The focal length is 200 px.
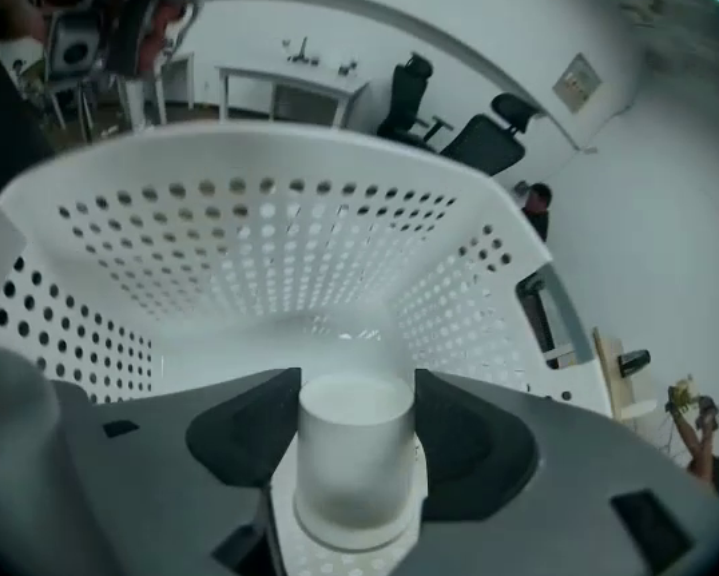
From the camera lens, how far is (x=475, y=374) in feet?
0.62

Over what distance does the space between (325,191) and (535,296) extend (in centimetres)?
271.2

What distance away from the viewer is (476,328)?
18.4 centimetres

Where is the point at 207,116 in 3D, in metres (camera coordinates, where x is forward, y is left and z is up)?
(1.541, 1.776, 1.967)

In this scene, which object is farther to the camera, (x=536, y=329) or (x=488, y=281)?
(x=536, y=329)

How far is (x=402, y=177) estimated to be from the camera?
0.12m

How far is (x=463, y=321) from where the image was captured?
0.653ft

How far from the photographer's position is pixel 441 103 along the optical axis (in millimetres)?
1506

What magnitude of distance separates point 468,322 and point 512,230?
0.325ft

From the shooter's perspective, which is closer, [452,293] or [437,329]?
[452,293]

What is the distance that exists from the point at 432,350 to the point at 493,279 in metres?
0.13

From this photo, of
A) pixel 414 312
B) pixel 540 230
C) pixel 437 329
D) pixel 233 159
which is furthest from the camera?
pixel 540 230

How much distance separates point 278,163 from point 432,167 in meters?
0.10

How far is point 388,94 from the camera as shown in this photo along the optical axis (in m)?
1.52

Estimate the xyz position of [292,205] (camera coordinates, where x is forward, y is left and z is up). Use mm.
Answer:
(115, 42, 51)

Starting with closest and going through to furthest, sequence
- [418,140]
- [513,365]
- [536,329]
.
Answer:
1. [513,365]
2. [418,140]
3. [536,329]

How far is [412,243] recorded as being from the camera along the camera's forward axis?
19.8 cm

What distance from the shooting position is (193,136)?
5.7cm

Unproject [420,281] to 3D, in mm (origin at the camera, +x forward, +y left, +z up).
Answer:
(246, -76, 8)

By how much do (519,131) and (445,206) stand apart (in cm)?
129.9

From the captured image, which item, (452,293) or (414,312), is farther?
(414,312)

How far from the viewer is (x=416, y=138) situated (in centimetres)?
119.2

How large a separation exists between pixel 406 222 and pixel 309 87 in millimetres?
1446
